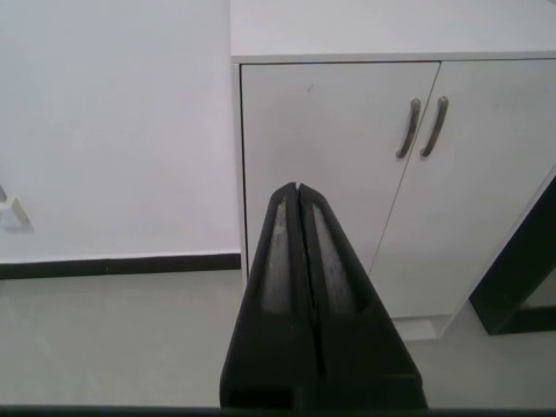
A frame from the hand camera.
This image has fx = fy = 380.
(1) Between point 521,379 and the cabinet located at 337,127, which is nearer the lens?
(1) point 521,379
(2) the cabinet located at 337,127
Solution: 2
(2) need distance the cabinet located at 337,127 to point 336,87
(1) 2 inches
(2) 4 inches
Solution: 1
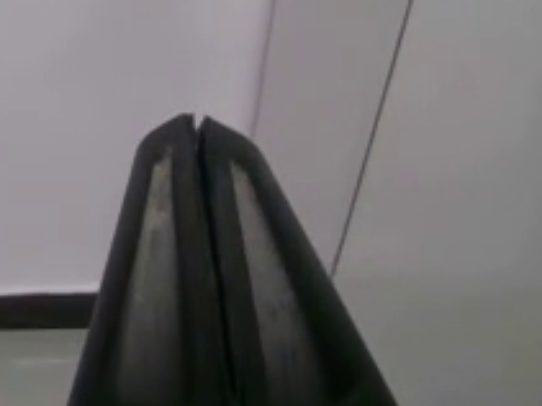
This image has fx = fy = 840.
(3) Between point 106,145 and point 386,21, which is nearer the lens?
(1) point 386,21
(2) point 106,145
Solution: 1
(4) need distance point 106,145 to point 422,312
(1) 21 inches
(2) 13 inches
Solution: 2
